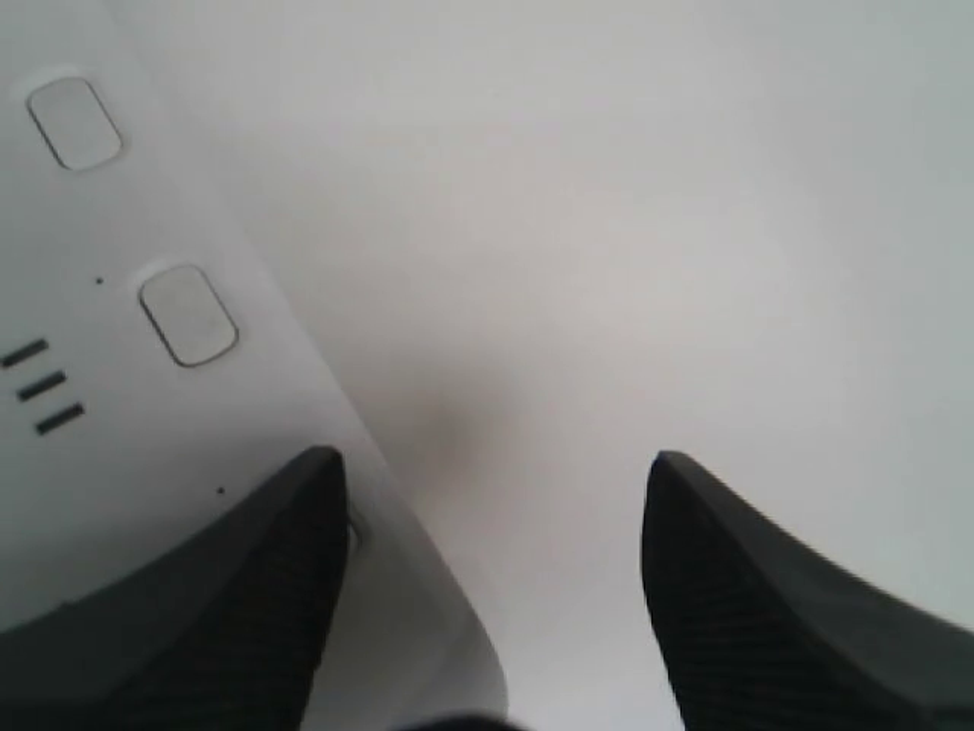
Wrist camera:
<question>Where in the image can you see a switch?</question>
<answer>(190, 316)</answer>
